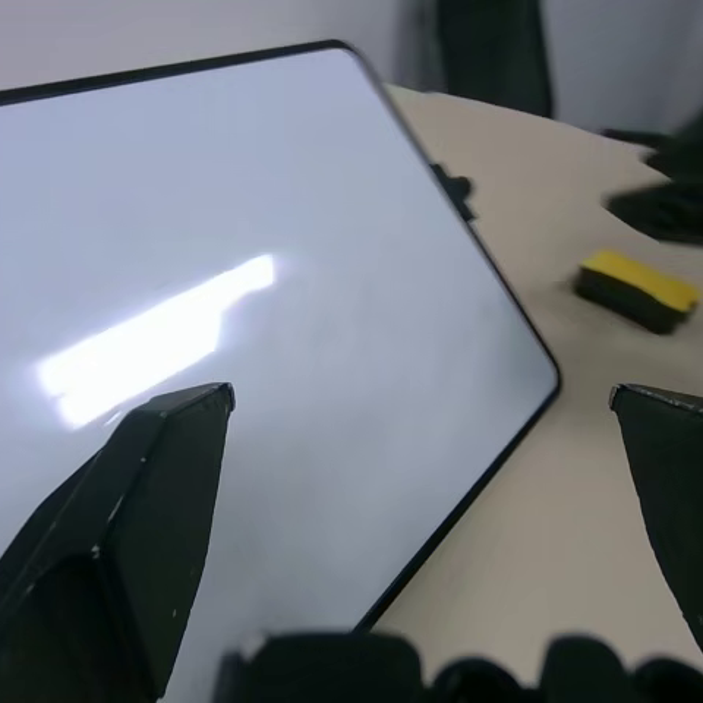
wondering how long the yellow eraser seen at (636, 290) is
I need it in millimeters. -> I'd put the yellow eraser seen at (636, 290) at 68 mm.
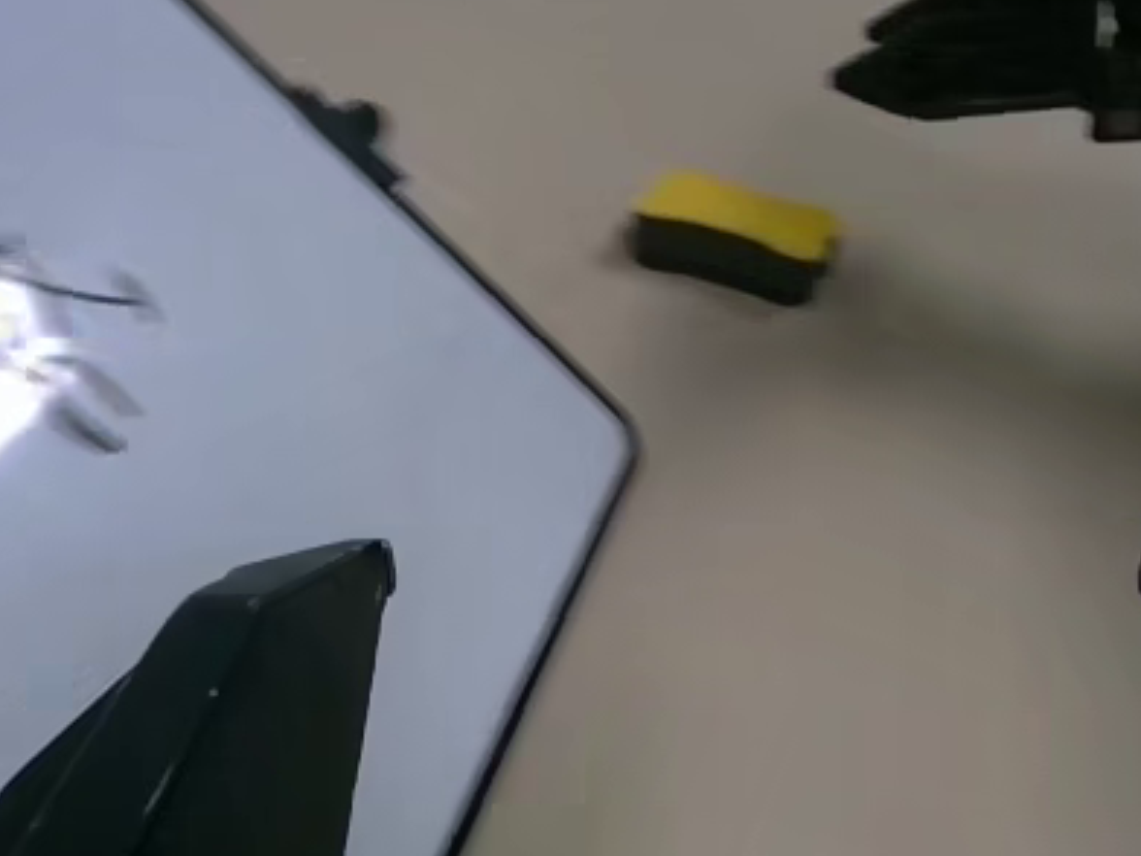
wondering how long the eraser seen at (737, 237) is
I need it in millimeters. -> I'd put the eraser seen at (737, 237) at 68 mm.
